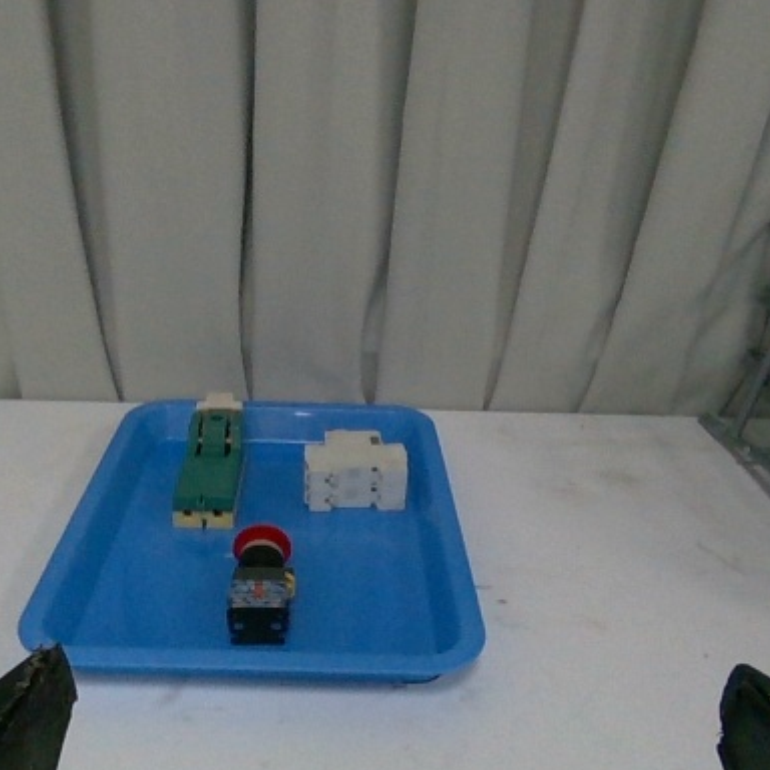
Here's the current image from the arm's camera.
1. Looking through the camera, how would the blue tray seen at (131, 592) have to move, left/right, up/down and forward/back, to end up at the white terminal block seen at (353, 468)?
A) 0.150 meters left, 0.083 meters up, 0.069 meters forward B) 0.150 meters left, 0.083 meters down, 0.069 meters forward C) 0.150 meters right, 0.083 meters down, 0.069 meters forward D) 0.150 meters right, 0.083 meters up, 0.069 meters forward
D) 0.150 meters right, 0.083 meters up, 0.069 meters forward
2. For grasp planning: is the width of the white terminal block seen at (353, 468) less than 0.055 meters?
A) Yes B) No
B) No
